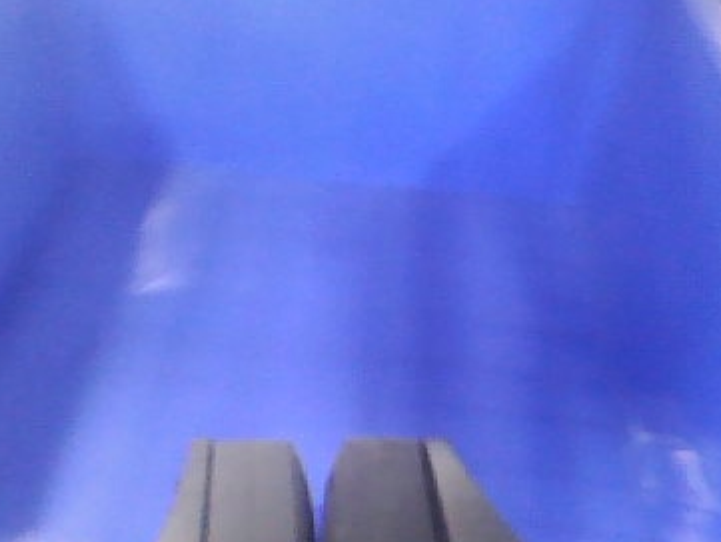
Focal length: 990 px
In this photo, does point (536, 363) lie less than 1 metre from the point the shot was taken from? Yes or no?

yes

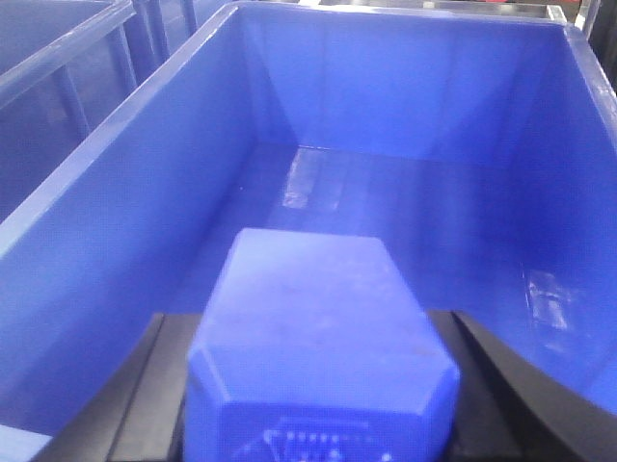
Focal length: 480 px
In this photo, does point (210, 83) lie less than 0.8 metres from the point the shot was taken from? Yes or no?

yes

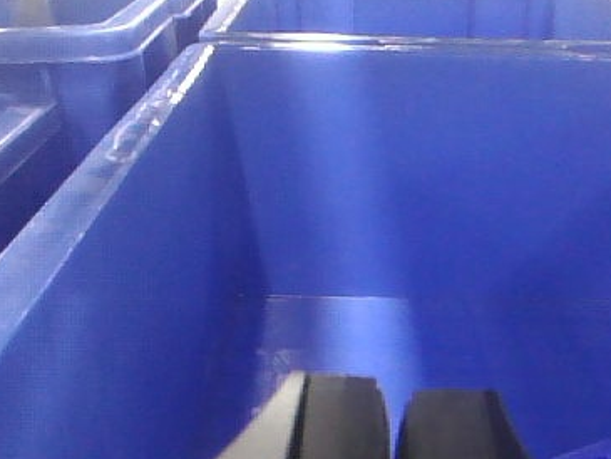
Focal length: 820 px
In this photo, does point (129, 352) lie less than 0.2 metres from the point the shot was taken from? Yes or no?

no

